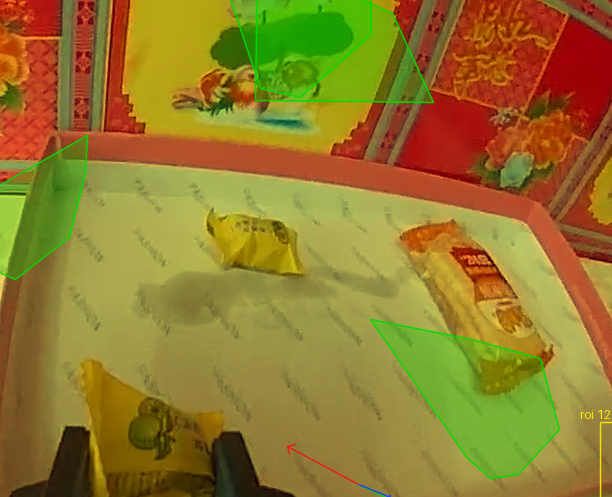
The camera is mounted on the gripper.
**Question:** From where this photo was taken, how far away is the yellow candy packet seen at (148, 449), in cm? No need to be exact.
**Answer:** 10

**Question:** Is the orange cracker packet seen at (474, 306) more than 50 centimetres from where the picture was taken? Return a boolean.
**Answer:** False

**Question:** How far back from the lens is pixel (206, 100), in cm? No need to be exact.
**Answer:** 22

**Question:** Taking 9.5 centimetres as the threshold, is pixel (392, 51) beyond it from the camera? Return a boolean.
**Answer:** True

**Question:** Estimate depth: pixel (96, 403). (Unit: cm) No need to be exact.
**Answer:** 10

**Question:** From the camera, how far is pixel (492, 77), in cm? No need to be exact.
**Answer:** 25

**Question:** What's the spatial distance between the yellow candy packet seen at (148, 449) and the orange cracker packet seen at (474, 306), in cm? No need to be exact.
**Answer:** 17

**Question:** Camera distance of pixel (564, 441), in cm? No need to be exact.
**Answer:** 22

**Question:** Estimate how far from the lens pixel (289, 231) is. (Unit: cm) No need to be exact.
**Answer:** 24

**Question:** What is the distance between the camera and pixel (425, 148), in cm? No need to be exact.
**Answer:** 27

